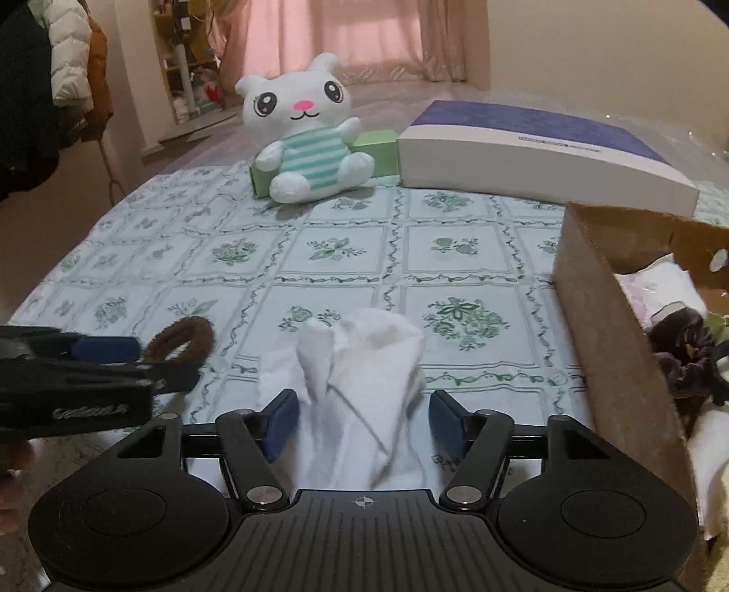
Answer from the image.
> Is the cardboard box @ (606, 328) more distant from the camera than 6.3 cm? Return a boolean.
true
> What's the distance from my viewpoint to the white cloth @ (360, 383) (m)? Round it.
Somewhere near 0.14 m.
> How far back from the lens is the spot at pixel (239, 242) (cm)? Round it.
Its depth is about 31 cm.
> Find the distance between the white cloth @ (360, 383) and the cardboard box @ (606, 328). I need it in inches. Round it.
They're about 5 in apart.
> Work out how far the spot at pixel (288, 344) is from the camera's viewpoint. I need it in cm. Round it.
21 cm from the camera.
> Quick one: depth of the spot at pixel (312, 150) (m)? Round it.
About 0.32 m from the camera.
